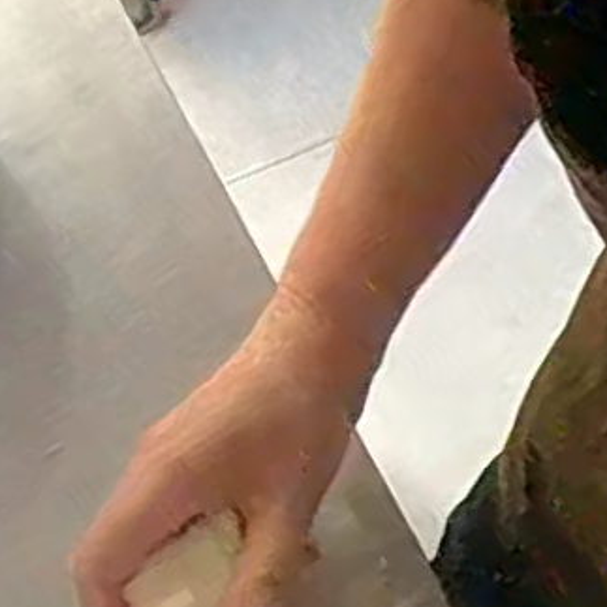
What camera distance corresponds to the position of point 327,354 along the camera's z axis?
36.7 cm

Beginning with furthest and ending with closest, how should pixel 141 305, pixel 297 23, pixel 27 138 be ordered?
pixel 297 23 → pixel 27 138 → pixel 141 305

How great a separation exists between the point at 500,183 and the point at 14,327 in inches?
9.66

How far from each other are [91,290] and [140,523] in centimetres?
20.2

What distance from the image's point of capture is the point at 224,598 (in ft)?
1.13

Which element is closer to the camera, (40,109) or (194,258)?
(194,258)

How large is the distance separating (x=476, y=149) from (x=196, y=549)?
0.531 ft

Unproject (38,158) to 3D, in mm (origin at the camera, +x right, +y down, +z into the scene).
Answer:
(-132, -72, 572)

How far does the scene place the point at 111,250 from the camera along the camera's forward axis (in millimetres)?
541

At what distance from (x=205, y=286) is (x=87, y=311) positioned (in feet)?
0.18

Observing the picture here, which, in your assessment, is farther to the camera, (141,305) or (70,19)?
(70,19)

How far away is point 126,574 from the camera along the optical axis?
0.35m

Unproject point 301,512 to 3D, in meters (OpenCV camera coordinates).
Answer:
(-0.001, 0.065, 0.349)

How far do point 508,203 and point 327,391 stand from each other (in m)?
0.09

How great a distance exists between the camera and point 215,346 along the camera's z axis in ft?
1.67

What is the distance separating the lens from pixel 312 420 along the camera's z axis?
363mm

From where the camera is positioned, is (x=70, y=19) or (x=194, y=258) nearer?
(x=194, y=258)

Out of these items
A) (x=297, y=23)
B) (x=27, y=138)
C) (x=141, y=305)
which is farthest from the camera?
(x=297, y=23)

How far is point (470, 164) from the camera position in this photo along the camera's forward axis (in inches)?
15.19

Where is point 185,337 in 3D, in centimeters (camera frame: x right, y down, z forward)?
(-5.4, 1.6, 51.2)

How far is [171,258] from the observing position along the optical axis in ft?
1.76

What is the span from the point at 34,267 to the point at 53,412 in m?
0.08

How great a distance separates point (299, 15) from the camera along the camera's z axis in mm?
1784
